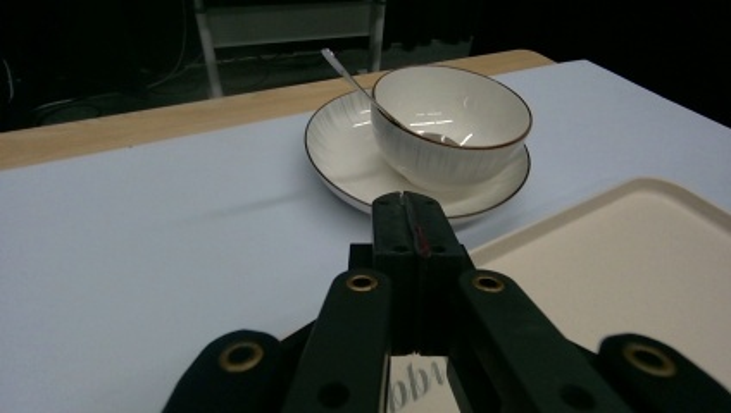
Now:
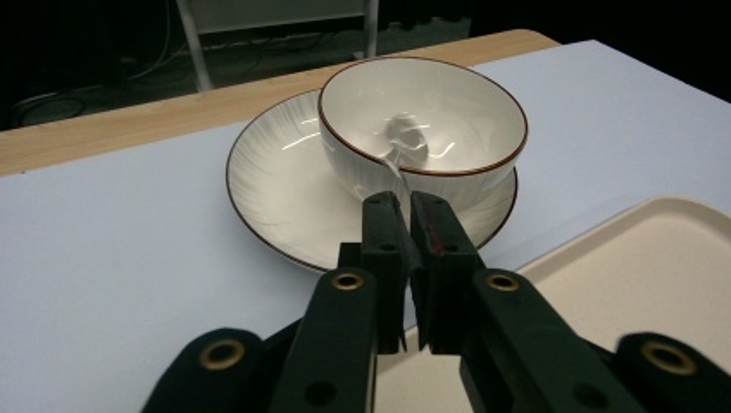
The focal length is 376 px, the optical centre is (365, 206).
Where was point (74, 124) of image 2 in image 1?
[150, 115]
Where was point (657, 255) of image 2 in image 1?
[637, 221]
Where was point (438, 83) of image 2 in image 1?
[466, 84]
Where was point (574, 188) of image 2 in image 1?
[571, 172]
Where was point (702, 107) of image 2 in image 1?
[675, 115]
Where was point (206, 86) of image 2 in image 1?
[218, 96]
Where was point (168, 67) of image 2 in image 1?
[180, 79]
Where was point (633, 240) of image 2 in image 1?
[618, 209]
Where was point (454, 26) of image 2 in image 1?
[452, 48]
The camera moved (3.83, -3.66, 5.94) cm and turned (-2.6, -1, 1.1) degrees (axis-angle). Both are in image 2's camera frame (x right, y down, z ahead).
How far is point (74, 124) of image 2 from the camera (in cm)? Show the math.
Same point in image 1: (150, 115)
Lens distortion: small
With the camera's turn undone = (150, 115) rotated by (2.6, 1, -1.1) degrees = (154, 102)
Disparity in x = 154 - 74 = 80 px
Pixels from centre = 154 - 365 = -211 px
Depth = (focal length * move right - pixels from centre * move ahead) / disparity = (376 * 3.83 - (-211) * 5.94) / 80 = (1440.08 - (-1253.34)) / 80 = 2693.42 / 80 = 33.7 cm
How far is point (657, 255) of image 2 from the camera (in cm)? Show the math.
Same point in image 1: (637, 221)
Lens distortion: small
With the camera's turn undone = (637, 221) rotated by (2.6, 1, -1.1) degrees = (647, 199)
Disparity in y = 199 - 255 = -56 px
Pixels from centre = 199 - 206 = -7 px
Depth = (focal length * move down - pixels from centre * move ahead) / disparity = (376 * (-3.66) - (-7) * 5.94) / (-56) = (-1376.16 - (-41.58)) / (-56) = -1334.58 / (-56) = 23.8 cm
